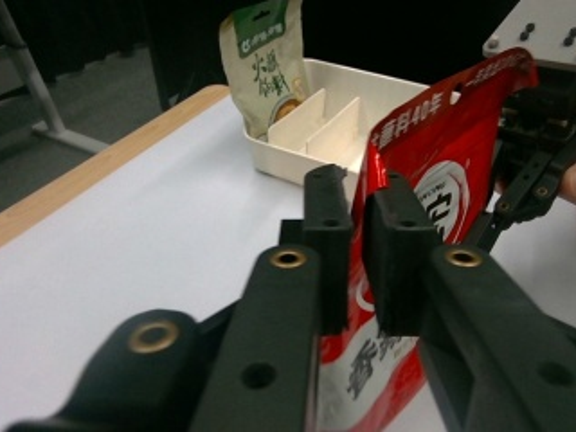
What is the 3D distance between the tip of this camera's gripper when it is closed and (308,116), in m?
0.393

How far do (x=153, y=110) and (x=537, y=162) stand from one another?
6.405ft

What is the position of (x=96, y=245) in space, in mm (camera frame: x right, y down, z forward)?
(-183, 29, 393)

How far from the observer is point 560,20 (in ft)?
0.648

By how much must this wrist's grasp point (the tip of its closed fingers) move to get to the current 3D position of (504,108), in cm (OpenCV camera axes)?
(12.3, -6.4, 12.9)

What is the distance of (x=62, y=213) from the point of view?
0.430 m

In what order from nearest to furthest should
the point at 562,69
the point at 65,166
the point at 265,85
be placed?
1. the point at 562,69
2. the point at 265,85
3. the point at 65,166

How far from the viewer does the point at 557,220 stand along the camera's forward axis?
398mm

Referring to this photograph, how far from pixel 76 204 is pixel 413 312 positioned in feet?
1.432

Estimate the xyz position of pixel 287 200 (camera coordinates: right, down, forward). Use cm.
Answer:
(0.0, -1.7, 43.5)

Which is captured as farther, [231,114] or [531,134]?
[231,114]

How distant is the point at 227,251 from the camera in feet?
1.253

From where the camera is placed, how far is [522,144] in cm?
22.8

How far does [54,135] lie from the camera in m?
1.756

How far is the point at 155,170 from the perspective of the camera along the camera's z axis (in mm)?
484

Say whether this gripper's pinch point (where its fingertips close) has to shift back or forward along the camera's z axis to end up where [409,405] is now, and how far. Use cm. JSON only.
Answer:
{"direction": "forward", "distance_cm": 15.9}

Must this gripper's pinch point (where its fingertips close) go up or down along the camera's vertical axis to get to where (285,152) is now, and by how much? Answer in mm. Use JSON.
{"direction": "up", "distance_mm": 63}

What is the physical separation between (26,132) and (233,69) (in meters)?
1.829

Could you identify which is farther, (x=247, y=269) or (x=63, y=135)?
(x=63, y=135)

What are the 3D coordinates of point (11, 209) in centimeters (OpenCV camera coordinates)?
(-30.5, -0.7, 46.4)

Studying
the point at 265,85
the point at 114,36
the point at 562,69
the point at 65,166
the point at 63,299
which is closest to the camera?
the point at 562,69

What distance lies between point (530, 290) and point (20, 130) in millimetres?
2117

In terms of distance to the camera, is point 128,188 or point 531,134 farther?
point 128,188

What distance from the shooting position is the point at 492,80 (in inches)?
6.43

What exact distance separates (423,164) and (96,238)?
1.139 feet

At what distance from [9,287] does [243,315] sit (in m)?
0.379

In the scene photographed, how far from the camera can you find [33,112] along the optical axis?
6.459 ft
